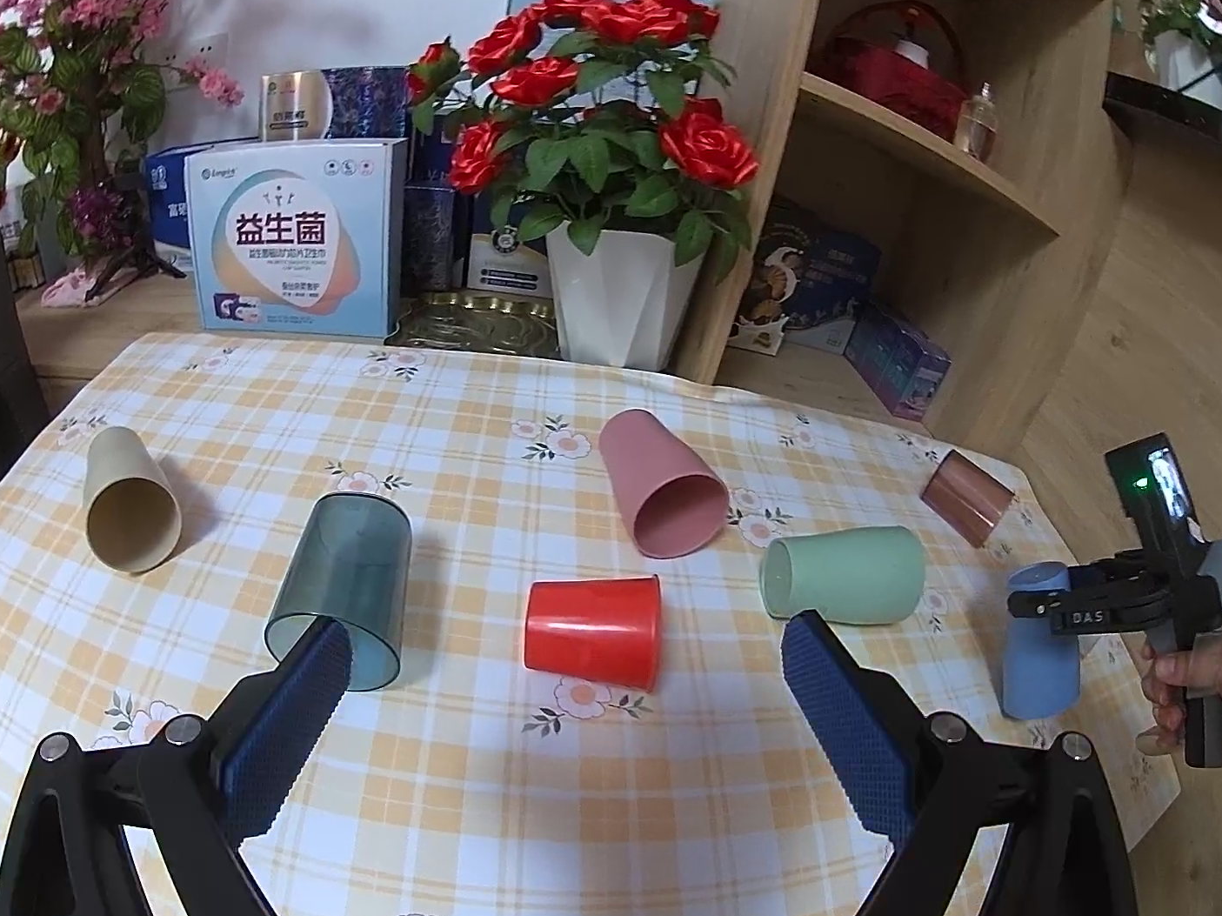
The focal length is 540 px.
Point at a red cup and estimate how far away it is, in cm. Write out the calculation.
Pixel: (584, 629)
Endpoints: (524, 627), (660, 633)
Span in the image = √((660 - 524)² + (633 - 627)²) = 136 px
Physical span ≈ 6.6 cm
Depth = focal length · physical span / span in the image = 540 · 6.6 / 136 = 26.2 cm
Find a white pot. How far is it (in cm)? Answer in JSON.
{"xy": [622, 295], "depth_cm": 49.1}
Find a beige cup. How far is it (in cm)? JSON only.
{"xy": [130, 503], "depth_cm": 27.6}
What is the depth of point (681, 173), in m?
0.378
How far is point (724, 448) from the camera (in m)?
0.483
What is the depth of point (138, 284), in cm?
66.6
